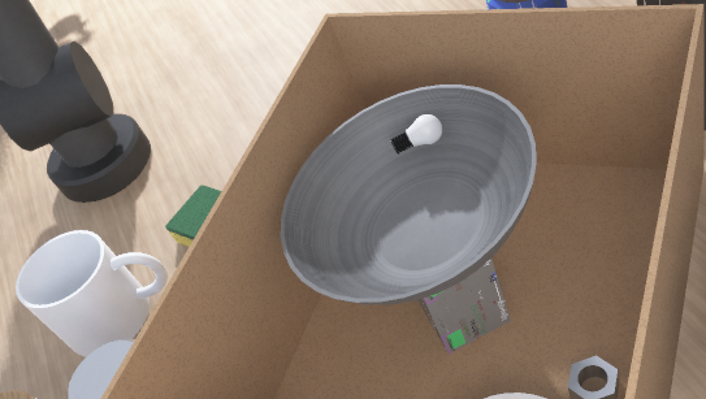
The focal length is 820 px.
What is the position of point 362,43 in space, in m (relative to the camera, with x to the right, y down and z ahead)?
(0.008, -0.133, 0.698)

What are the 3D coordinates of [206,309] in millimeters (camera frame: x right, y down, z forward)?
(-101, 76, 569)

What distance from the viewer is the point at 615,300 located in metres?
0.614

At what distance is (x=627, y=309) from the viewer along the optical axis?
23.86 inches

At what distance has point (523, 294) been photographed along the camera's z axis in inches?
25.40

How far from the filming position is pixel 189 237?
78.4 cm

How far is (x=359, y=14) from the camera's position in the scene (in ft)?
2.219

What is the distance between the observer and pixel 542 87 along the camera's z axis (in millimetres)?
662

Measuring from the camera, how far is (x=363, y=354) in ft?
2.153

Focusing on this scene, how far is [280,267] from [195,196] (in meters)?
0.201

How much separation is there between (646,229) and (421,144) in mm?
196

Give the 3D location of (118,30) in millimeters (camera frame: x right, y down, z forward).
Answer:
(-319, -231, 1140)

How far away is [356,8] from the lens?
0.996 meters

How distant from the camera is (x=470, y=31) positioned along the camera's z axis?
25.39 inches
